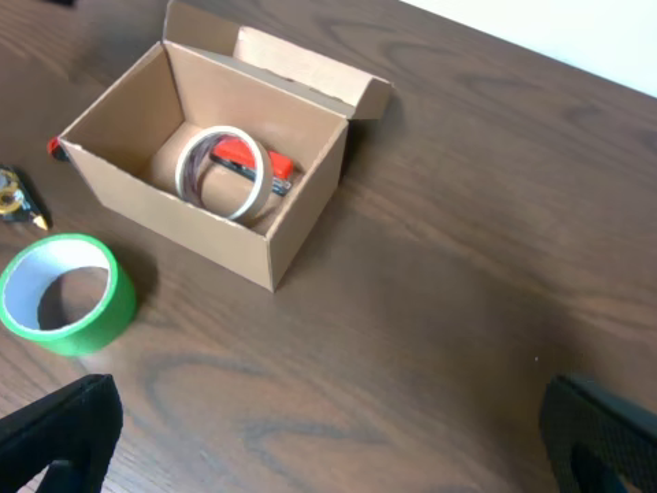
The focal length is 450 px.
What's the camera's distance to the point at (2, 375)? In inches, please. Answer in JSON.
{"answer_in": 13.9}

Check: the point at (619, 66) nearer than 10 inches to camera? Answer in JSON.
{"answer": false}

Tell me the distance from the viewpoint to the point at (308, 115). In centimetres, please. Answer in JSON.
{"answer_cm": 39.0}

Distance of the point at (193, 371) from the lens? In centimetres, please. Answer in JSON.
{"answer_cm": 36.4}

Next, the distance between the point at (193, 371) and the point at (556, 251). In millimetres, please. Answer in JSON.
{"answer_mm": 361}

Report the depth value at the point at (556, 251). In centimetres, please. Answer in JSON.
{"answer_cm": 44.3}

